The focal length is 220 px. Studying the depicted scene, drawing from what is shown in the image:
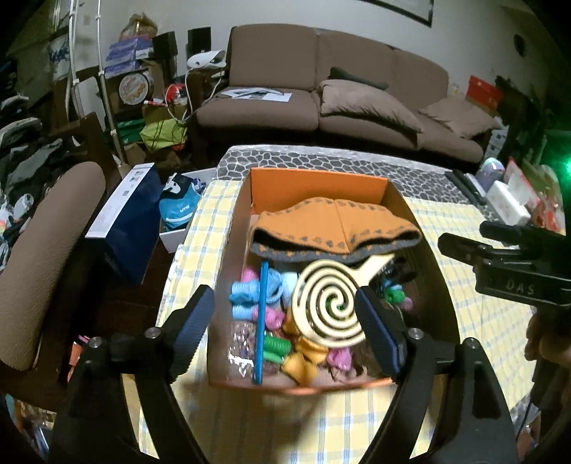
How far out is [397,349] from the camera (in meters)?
0.065

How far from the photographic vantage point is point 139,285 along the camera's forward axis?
672mm

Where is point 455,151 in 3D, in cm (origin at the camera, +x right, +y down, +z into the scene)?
(107.3, -49.1, 100.3)

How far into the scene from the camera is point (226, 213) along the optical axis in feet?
1.268

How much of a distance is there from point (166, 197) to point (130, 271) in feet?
1.088

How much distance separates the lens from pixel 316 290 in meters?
0.204

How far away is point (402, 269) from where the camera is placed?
0.784ft

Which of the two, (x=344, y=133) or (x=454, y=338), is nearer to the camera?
(x=454, y=338)

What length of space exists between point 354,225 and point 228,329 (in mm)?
206

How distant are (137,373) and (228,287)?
6.99 inches

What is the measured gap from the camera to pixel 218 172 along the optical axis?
1.583 feet

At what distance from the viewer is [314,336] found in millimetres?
184

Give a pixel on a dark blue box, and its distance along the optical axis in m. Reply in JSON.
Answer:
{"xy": [128, 218], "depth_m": 0.604}

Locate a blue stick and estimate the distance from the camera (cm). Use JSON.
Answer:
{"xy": [261, 321], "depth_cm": 20.8}

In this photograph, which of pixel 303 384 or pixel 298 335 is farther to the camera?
pixel 298 335

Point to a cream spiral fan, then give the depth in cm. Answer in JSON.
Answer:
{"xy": [328, 307], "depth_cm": 20.0}

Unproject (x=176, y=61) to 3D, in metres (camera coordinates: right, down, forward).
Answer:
(-0.820, -1.284, 1.156)

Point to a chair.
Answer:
(39, 250)

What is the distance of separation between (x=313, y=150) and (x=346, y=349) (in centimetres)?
52.0

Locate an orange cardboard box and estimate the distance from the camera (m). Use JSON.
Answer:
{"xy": [314, 186], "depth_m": 0.349}

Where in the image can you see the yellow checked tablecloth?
[446, 228]

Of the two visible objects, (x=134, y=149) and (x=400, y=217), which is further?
(x=134, y=149)

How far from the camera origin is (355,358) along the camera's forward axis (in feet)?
0.675
